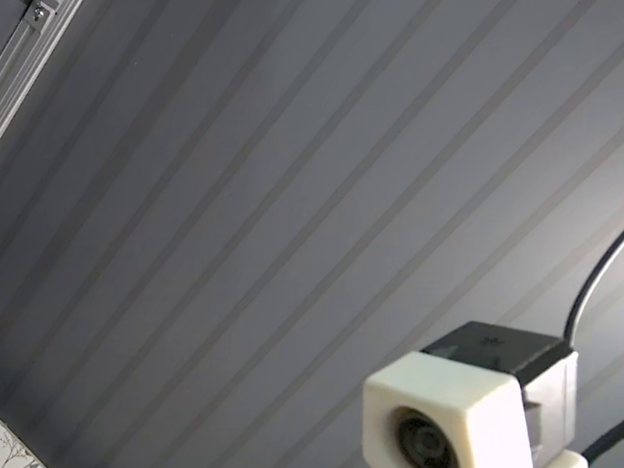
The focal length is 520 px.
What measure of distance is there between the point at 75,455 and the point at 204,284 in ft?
1.020

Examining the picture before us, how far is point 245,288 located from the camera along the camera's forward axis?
654 millimetres

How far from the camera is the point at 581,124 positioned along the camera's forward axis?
25.22 inches

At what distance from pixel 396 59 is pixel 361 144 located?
0.087 metres

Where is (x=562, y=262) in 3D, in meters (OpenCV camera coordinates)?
(0.259, 0.036, 0.648)

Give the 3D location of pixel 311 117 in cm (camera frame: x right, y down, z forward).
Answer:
(-0.9, -12.0, 64.4)

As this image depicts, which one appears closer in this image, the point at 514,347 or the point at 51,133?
the point at 514,347

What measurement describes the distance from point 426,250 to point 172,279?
0.304 metres

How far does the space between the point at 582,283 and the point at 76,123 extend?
61.1 cm

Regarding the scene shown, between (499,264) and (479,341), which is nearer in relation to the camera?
(479,341)

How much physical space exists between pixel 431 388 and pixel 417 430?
0.011m

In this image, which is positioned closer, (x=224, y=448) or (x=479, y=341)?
(x=479, y=341)

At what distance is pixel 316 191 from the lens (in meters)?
0.647

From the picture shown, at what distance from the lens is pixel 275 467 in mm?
665

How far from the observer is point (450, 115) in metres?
0.642

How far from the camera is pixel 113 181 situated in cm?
65.1

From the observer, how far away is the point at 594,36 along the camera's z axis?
0.637m

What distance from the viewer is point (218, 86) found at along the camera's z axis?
2.112ft

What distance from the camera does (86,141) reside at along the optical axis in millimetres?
650

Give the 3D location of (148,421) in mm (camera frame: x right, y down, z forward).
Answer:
(-222, 239, 666)

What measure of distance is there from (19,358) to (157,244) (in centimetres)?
26.6
